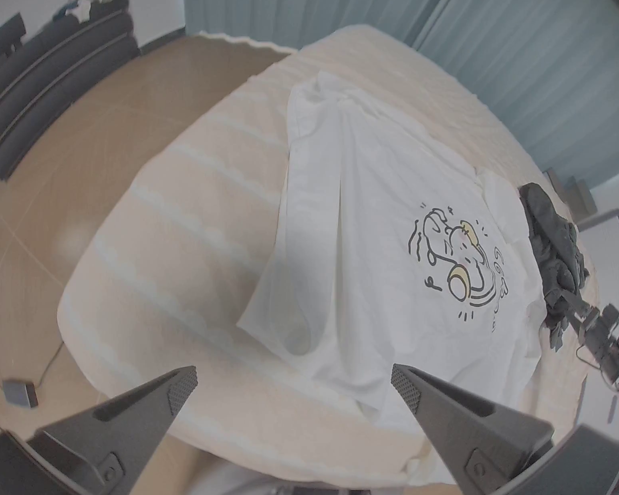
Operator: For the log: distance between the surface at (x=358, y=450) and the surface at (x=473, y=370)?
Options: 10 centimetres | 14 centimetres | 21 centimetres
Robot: 21 centimetres
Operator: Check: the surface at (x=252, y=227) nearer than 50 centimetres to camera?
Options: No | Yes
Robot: Yes
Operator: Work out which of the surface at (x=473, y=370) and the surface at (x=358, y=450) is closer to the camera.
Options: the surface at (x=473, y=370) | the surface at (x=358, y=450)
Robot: the surface at (x=358, y=450)
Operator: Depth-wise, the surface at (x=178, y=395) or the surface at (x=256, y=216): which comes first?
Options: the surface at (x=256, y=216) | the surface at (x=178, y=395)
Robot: the surface at (x=178, y=395)
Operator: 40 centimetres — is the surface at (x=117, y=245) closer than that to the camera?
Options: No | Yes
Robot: Yes
